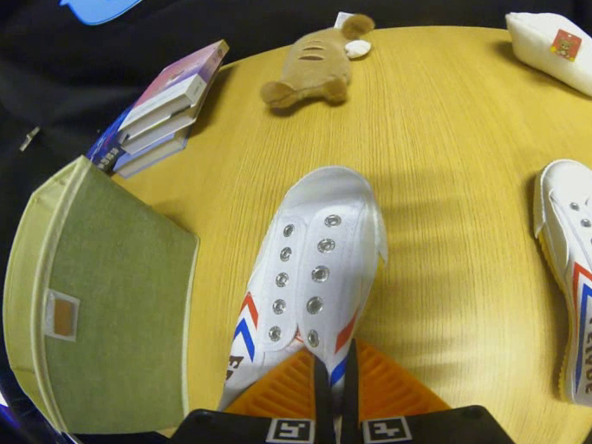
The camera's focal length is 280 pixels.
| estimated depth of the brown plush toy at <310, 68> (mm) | 334 |
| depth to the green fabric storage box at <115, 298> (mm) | 206 |
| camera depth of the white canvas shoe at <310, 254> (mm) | 153 |
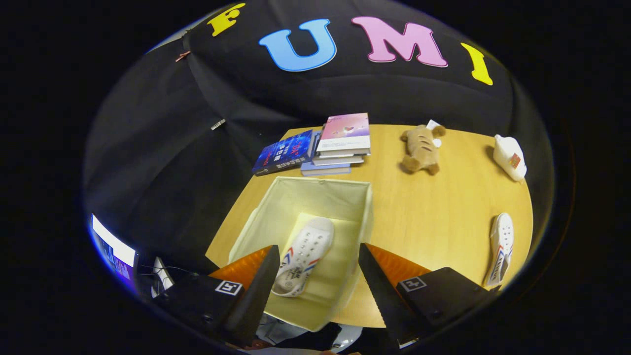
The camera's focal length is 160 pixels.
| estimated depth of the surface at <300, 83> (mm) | 626 |
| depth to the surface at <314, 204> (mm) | 382 |
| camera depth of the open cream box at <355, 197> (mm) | 295 |
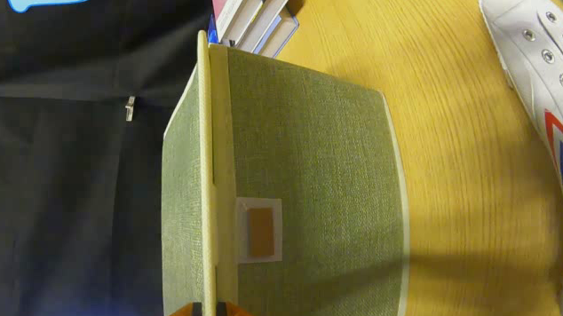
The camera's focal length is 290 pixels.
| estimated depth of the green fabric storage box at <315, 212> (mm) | 192 |
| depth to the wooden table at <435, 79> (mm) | 230 |
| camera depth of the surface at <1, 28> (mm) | 504 |
